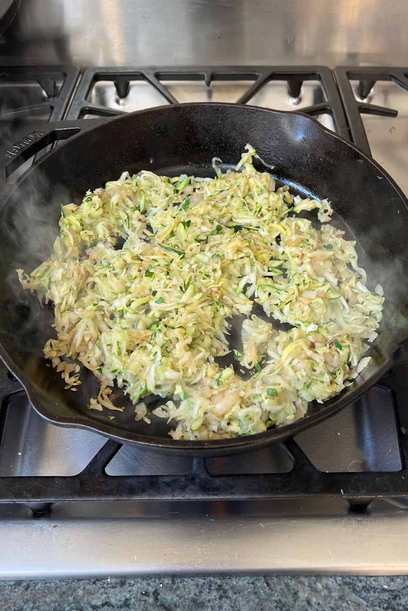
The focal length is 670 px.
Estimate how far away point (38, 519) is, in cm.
48.4
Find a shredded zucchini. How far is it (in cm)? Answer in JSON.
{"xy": [198, 295], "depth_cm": 55.8}
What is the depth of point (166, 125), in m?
0.643
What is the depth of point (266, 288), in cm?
57.4
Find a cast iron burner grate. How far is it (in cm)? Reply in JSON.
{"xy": [208, 78], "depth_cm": 69.6}
